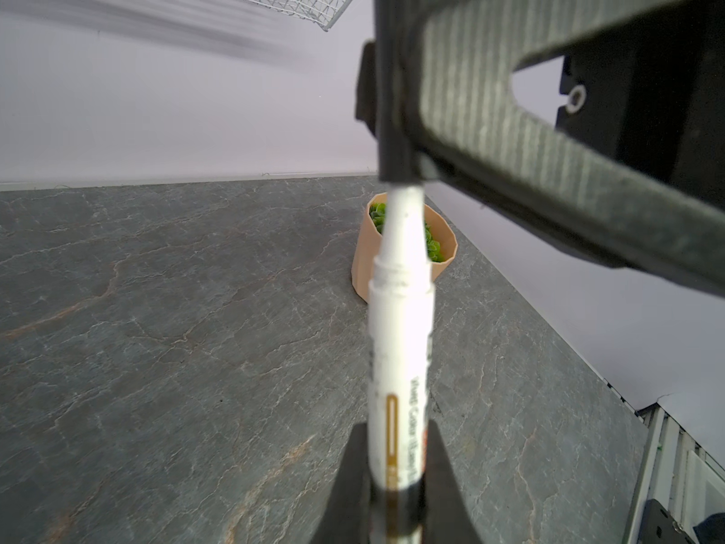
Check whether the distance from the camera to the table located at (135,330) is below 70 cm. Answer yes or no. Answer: yes
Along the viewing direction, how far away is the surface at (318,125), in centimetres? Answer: 59.3 cm
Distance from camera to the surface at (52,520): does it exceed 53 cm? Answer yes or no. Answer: no
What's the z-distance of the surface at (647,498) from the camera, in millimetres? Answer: 404 mm
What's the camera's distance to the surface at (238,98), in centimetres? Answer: 48.6 cm
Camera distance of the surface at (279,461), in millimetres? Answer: 300 mm
